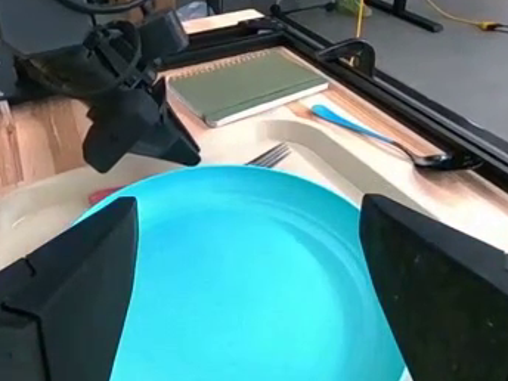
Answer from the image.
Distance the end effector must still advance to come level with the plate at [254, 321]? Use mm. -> 175 mm
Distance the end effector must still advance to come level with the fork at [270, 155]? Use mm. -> 374 mm
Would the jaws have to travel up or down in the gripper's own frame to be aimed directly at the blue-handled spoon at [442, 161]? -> down
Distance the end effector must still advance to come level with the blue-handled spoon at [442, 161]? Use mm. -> 348 mm
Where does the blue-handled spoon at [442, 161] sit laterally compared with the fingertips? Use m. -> 0.22 m right
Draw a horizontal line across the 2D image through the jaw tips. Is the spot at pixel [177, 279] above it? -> no
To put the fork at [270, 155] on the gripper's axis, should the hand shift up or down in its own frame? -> down
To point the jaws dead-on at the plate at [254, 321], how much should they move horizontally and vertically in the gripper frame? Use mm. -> 19 mm right, then 186 mm down
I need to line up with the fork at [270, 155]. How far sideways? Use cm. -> 5 cm right
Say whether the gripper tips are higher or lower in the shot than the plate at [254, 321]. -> higher
